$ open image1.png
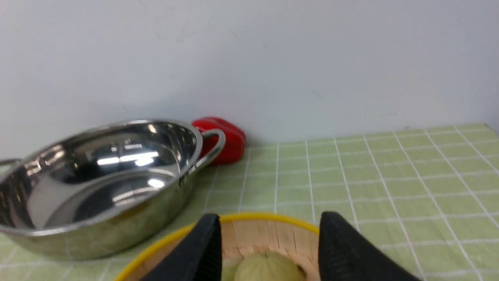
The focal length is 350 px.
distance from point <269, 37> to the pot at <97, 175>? Somewhere around 347 millimetres.
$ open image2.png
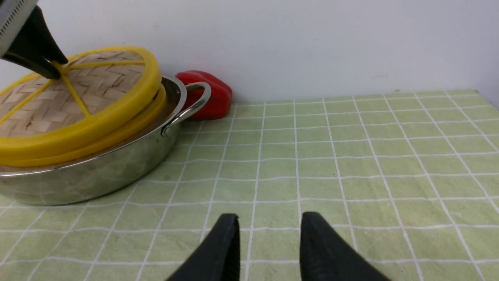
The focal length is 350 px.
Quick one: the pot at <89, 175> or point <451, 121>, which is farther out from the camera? I think point <451, 121>.
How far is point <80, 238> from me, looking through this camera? The camera is 362 millimetres from point <80, 238>.
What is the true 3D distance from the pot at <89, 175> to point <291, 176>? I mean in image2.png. Looks like 220 millimetres.
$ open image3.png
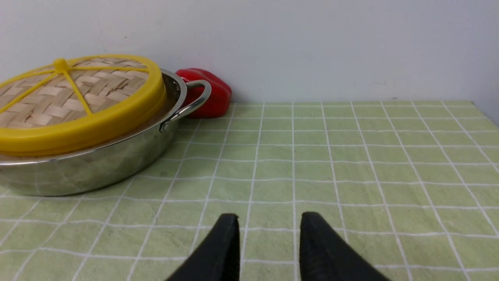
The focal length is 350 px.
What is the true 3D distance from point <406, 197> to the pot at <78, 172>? roughly 348 millimetres
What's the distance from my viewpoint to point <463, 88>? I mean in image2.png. The camera is 569 millimetres from point <463, 88>.
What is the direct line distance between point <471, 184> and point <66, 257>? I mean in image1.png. Estimated: 494 millimetres.
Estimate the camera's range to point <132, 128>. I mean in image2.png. Maybe 396 millimetres.
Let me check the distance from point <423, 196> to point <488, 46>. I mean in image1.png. 258 millimetres
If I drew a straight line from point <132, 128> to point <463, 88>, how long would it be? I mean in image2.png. About 506 millimetres.
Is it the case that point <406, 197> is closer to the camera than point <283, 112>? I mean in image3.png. Yes.
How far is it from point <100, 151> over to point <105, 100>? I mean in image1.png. Roughly 90 millimetres.
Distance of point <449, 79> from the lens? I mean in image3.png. 558 millimetres, roughly.
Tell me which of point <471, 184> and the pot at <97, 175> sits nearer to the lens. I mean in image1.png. Closer: point <471, 184>
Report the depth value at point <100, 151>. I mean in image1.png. It's about 568 millimetres away.
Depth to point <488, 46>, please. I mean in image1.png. That's 515 millimetres.
